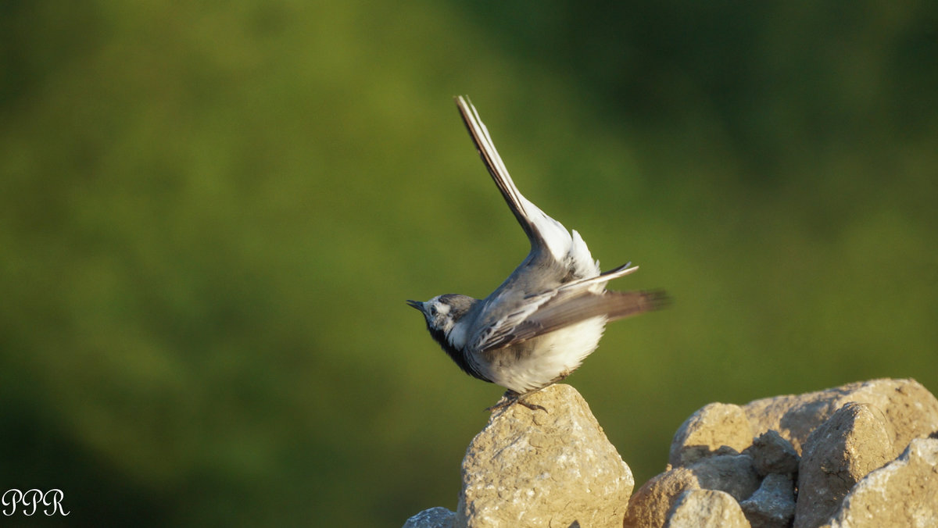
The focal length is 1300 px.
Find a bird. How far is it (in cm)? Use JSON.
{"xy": [531, 298], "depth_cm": 67.7}
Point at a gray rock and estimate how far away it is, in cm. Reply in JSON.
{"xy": [710, 433], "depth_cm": 71.4}
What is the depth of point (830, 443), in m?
0.607
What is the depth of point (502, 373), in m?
0.675
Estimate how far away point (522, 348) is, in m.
0.669
